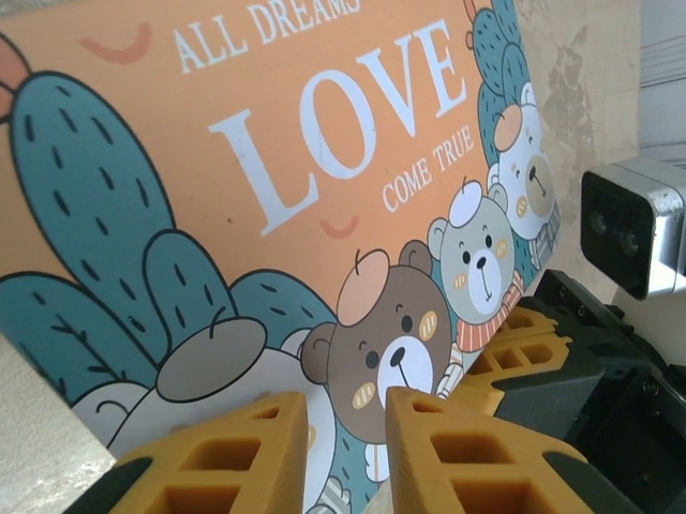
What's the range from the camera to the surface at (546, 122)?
32.6 cm.
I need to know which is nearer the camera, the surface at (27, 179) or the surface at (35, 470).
The surface at (27, 179).
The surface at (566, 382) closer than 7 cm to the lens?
No.
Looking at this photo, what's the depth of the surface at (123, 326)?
7.4 cm.
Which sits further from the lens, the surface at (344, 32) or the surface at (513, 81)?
The surface at (513, 81).
